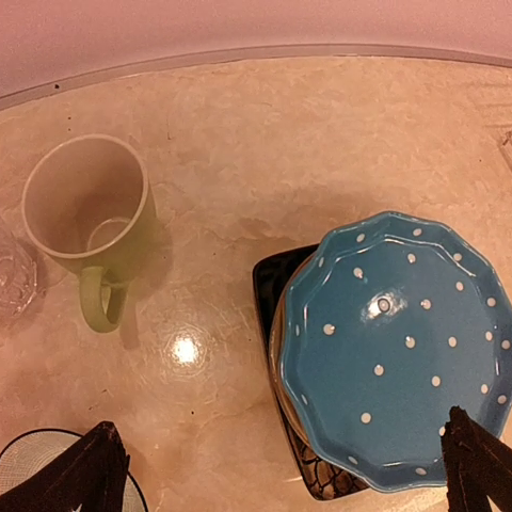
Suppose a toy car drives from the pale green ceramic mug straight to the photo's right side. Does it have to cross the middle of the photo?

Yes

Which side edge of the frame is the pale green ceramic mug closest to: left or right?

Left

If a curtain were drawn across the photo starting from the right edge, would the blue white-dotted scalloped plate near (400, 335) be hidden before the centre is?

Yes

